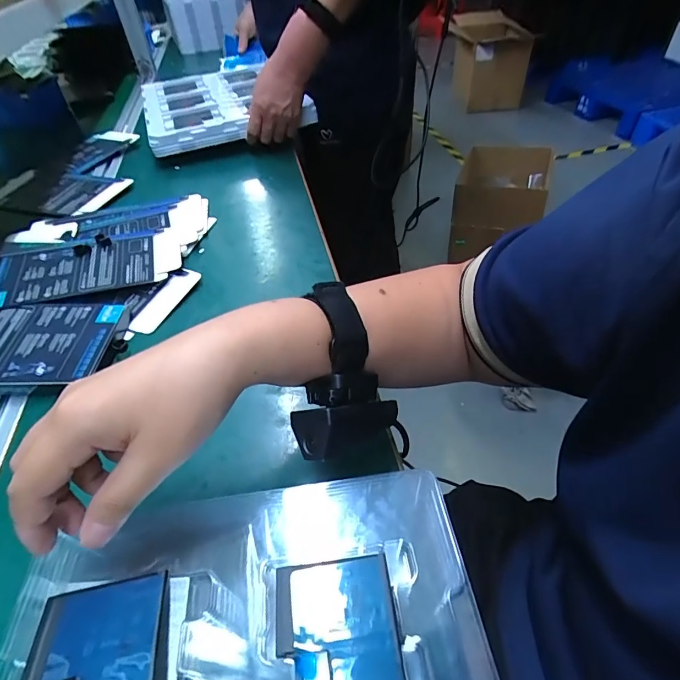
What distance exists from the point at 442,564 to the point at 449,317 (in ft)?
0.510

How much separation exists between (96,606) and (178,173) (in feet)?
2.173

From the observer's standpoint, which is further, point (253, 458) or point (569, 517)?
point (253, 458)

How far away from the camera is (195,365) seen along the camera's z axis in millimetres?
196

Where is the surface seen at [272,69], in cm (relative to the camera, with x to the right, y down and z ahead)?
(-9.8, -39.3, 59.0)

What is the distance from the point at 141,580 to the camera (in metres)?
0.208

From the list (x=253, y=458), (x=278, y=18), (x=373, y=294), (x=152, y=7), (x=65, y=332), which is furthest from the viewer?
(x=152, y=7)

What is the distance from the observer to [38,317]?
394mm

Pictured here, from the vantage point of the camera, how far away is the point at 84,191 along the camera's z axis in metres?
0.612

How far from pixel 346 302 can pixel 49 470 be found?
0.172 meters

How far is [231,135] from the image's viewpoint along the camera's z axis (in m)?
0.672

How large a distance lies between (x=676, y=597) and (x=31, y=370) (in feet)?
1.460

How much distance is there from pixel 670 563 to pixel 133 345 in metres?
0.415

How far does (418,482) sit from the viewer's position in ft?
0.788

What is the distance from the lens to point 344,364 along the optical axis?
246 mm

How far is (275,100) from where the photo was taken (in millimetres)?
616

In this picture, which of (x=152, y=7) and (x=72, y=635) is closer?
(x=72, y=635)

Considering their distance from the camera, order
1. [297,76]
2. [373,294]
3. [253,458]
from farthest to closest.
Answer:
1. [297,76]
2. [253,458]
3. [373,294]

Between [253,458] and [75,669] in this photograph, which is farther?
[253,458]

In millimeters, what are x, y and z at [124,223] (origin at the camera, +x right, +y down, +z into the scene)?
(-276, -149, 519)

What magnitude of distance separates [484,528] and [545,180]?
1.647 metres

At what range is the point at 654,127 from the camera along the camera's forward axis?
2184 mm

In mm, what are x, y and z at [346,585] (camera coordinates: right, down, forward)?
(3, 128, 211)
